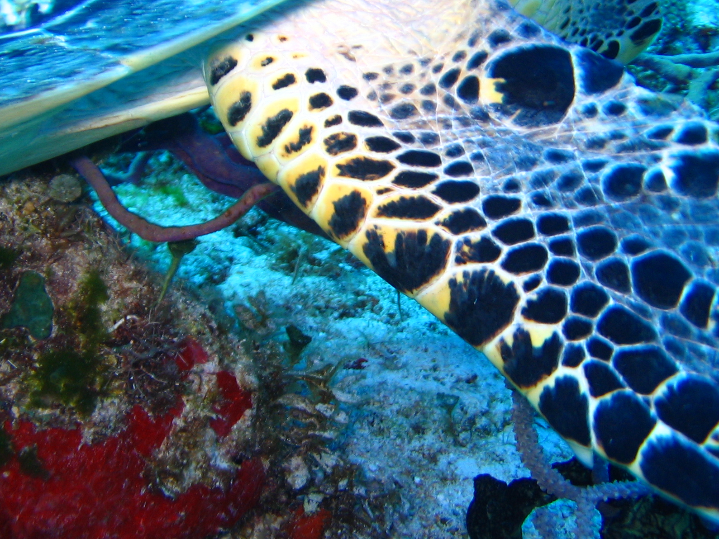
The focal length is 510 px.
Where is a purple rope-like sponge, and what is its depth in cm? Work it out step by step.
Pixel: (157, 229)
Endpoints: (73, 166), (242, 215)
Apparent size = sqrt((242 - 73)^2 + (215 - 166)^2) = 176 px
Actual size: about 14.0 cm
Depth = focal length * actual size / apparent size = 510 * 14.0 / 176 = 40.6 cm
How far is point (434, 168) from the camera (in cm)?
33.9
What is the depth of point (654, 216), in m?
0.309
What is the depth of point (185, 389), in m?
0.363
